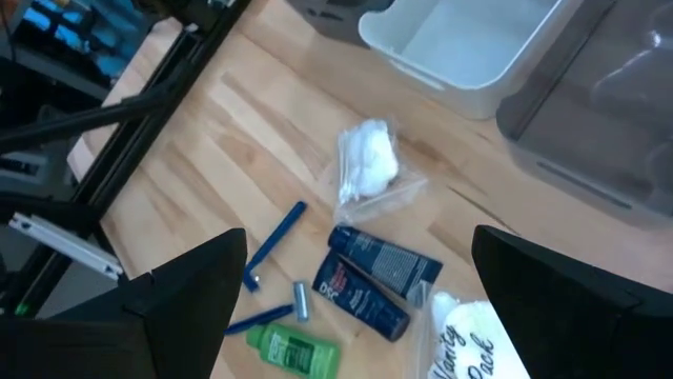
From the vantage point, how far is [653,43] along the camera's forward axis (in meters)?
0.270

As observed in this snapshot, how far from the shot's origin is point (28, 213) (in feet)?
1.519

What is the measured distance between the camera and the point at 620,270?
0.818ft

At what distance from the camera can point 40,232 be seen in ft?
1.511

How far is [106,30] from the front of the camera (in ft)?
7.364

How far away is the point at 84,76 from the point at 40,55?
151 millimetres

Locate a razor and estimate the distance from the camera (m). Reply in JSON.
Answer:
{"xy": [276, 241], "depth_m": 0.378}

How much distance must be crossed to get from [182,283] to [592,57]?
35.5cm

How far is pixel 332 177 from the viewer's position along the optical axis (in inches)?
14.79

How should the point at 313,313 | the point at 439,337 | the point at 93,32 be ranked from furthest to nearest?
1. the point at 93,32
2. the point at 313,313
3. the point at 439,337

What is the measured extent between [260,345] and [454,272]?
0.657ft

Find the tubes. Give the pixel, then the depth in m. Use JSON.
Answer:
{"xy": [364, 296], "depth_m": 0.310}

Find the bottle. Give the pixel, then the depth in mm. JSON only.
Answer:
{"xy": [292, 347], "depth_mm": 321}

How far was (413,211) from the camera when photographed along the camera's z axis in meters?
0.327

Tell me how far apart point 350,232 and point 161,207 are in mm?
309

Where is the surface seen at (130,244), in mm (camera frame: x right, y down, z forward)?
(-299, 83, 498)

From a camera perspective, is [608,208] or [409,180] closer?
[608,208]

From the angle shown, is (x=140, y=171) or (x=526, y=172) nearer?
(x=526, y=172)

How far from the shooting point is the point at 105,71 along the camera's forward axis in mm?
2127

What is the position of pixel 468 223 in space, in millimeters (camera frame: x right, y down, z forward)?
(118, 32, 303)
